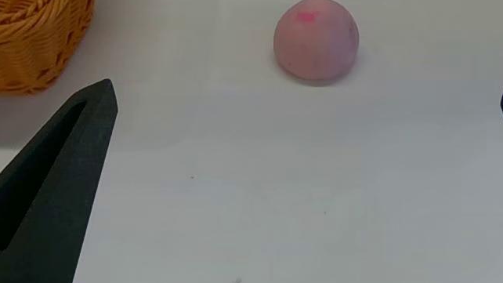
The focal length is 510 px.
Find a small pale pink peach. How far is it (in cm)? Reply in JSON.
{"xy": [316, 39], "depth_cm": 35.7}
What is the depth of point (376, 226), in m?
0.29
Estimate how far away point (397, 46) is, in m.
0.41
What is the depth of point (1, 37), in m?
0.31
